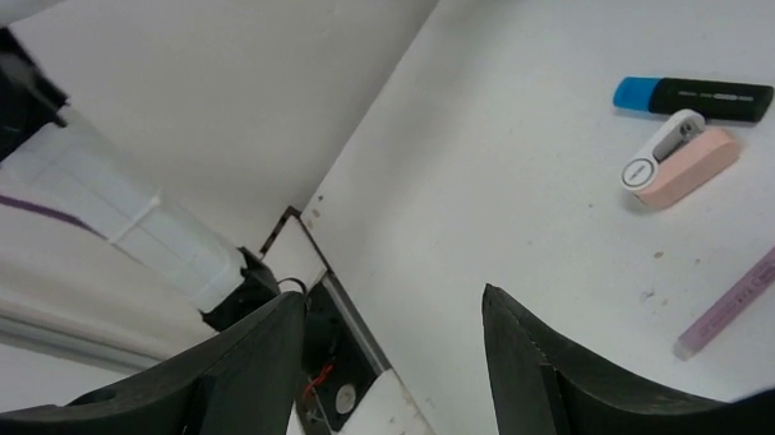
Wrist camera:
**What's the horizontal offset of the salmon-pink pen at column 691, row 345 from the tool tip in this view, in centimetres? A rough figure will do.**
Should be 16 cm right.

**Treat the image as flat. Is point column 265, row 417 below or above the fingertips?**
In the image, point column 265, row 417 is below the fingertips.

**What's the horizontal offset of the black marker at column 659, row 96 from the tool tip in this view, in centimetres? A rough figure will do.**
Should be 18 cm right.

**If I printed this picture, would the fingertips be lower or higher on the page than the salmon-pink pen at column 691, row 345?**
In the picture, the fingertips appear higher than the salmon-pink pen at column 691, row 345.

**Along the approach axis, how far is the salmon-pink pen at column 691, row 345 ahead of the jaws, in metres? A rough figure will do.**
About 0.05 m along the axis.

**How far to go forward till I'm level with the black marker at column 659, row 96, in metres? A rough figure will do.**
0.22 m along the approach axis.

